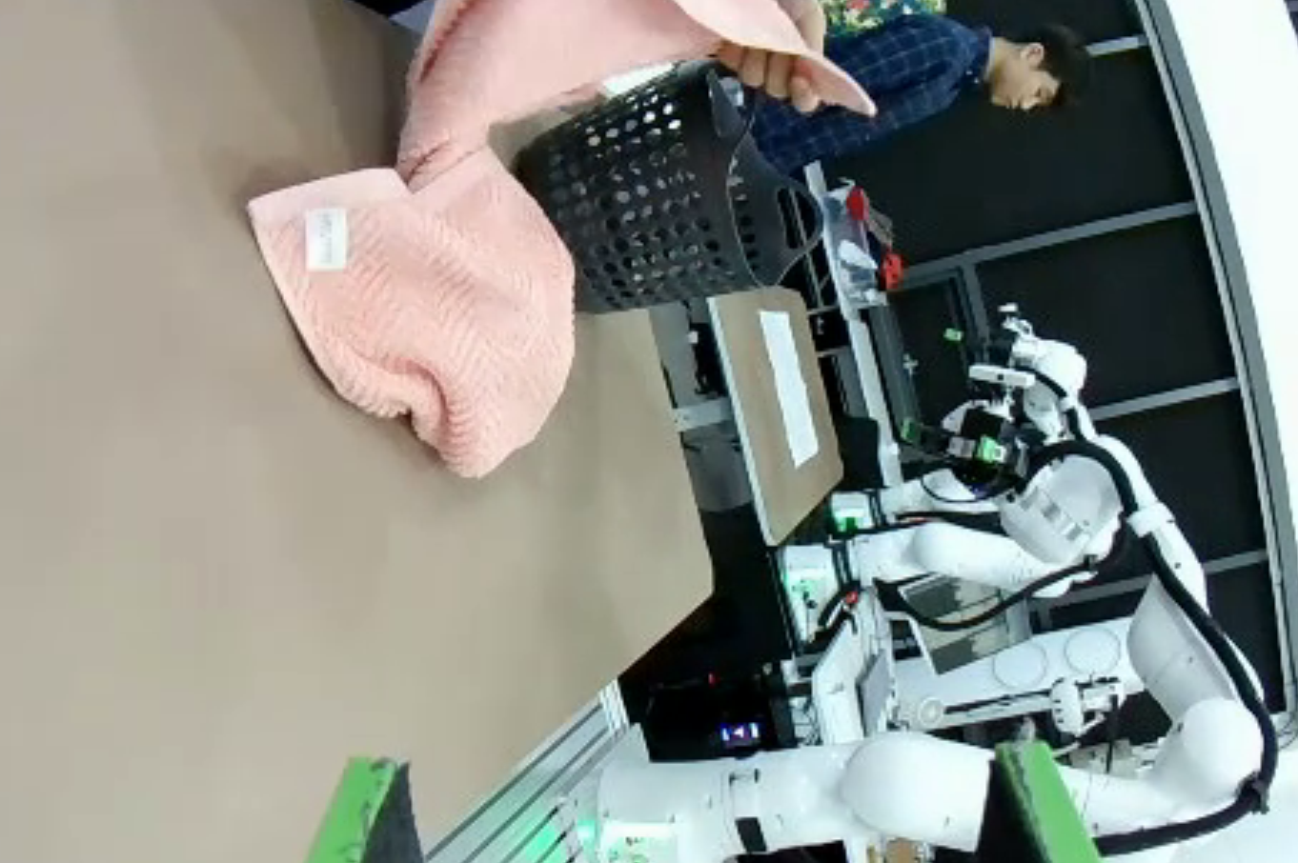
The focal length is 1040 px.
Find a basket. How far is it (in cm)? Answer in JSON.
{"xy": [656, 184], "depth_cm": 90.3}
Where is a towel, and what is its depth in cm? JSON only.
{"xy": [427, 278], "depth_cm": 66.3}
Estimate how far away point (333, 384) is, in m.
0.610
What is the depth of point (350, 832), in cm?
12.4
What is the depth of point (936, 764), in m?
1.024
